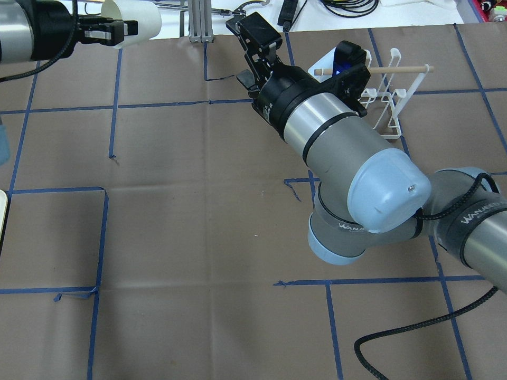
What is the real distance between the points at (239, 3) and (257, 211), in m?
0.787
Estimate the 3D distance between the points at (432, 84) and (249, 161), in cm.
53.1
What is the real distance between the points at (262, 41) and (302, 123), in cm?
11.1
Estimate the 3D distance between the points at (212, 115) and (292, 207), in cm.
31.6
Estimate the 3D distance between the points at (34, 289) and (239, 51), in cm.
81.1
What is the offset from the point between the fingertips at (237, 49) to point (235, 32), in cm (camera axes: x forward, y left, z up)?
-5.5, 0.8, 0.1
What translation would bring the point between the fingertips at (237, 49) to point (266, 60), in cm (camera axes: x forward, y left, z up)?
-9.0, -2.6, -4.7
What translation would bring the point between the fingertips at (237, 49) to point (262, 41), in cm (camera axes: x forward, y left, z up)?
-11.0, -1.8, -3.2
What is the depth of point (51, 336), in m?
0.764
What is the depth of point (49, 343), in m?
0.756
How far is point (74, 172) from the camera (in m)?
0.914
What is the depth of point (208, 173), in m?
0.895
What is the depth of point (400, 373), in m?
0.702
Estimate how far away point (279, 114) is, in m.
0.431
